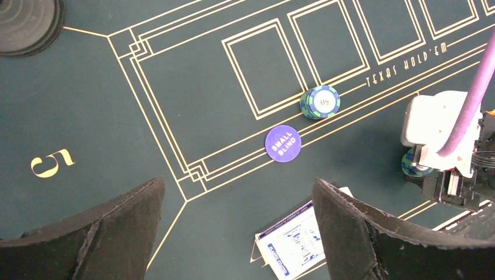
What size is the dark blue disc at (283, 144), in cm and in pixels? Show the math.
Actual size ~ 4.8 cm
Opposite edges: (283, 125), (283, 162)
Apparent size = 162 - 125 = 37 px
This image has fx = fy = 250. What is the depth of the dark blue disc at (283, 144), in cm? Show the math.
Depth = focal length * actual size / apparent size = 250 * 4.8 / 37 = 32.4 cm
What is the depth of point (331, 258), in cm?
11.5
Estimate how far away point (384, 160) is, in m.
0.343
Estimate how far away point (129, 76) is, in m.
0.298
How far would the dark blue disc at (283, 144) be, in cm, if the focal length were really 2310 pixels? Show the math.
Depth = focal length * actual size / apparent size = 2310 * 4.8 / 37 = 299.7 cm
